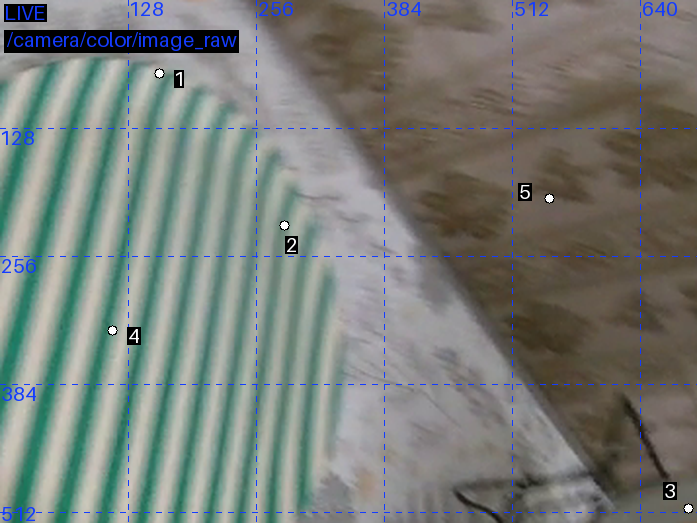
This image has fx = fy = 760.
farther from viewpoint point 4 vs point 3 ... Point 3.
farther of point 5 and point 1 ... Point 5.
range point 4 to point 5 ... 0.33m.
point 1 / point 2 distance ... 0.11m.
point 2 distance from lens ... 0.44m.
